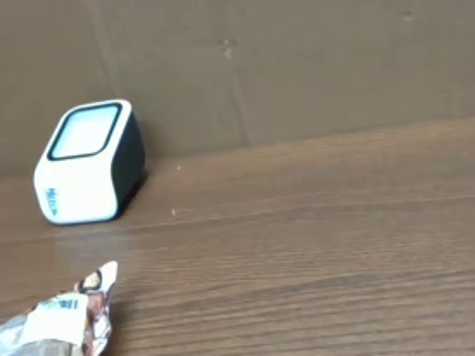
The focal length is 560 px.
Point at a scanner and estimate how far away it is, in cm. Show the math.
Position in the image: (90, 163)
Endpoints: (35, 168), (145, 157)
Size in pixels = √((145 − 35)² + (168 − 157)²) = 111 px
True size ≈ 11.9 cm
Depth = focal length × true size / size in pixels = 560 × 11.9 / 111 = 60.0 cm
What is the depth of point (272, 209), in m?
0.52
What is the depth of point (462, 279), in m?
0.38
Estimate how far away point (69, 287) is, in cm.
47.9
